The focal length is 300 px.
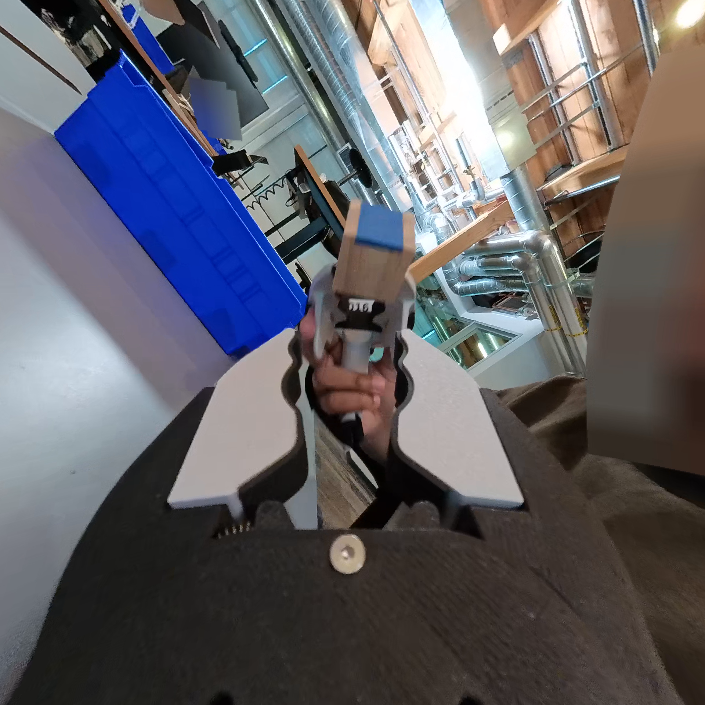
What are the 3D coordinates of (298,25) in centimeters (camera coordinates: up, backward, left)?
(485.6, -439.8, 80.5)

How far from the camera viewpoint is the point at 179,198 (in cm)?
29.6

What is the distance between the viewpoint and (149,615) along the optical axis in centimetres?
4.3

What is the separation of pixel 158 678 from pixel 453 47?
3.177 metres

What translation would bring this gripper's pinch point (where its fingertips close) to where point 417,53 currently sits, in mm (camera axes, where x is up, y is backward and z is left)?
(3656, -3485, -797)

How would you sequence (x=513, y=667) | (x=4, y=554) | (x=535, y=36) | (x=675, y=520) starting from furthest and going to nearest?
1. (x=535, y=36)
2. (x=675, y=520)
3. (x=4, y=554)
4. (x=513, y=667)

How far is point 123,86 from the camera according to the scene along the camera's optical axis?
0.273 metres

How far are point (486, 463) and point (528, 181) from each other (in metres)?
3.142

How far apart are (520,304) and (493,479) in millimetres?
4304

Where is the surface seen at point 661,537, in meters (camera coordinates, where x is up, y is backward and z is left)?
(-0.129, -0.207, -0.216)

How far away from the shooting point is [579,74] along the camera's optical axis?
7.639ft

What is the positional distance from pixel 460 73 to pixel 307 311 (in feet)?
9.823

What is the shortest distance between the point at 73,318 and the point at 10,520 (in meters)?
0.118

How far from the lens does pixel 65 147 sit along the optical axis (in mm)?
287

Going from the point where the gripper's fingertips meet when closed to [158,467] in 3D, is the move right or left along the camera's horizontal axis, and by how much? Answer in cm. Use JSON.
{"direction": "left", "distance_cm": 4.3}

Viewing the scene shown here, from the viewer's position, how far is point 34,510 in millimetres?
105

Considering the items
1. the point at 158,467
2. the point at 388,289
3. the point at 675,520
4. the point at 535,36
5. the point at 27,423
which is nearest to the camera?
the point at 158,467

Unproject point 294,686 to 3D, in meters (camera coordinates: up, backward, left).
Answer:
(-0.042, -0.038, 0.007)

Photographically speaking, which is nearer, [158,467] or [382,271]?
[158,467]

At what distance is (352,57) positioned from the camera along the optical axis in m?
3.892

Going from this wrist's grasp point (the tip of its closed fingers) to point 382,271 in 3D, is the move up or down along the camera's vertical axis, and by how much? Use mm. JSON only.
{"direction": "up", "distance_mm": 37}

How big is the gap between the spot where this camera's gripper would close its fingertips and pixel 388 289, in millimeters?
52

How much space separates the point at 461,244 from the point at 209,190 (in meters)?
3.127

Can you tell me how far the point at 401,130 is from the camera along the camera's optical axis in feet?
13.901

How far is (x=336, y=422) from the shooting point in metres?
0.255

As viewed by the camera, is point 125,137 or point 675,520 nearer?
point 675,520
